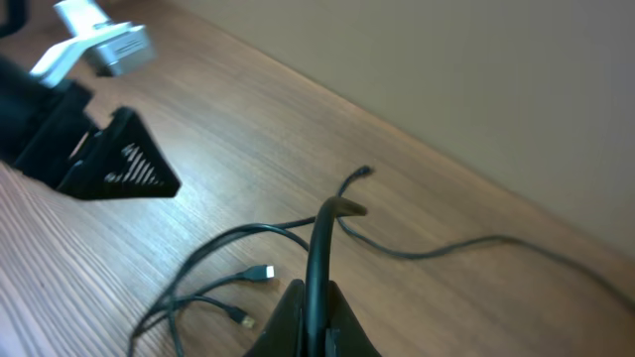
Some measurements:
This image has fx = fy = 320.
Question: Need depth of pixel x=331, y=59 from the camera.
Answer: approx. 63.0cm

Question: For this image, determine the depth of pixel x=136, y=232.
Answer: approx. 45.8cm

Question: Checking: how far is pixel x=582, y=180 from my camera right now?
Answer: approx. 48.2cm

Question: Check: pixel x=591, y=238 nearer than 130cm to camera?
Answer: yep

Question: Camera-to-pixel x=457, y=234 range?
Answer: approx. 50.7cm

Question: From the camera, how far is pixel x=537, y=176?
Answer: approx. 52.3cm

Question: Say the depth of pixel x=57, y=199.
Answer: approx. 47.4cm

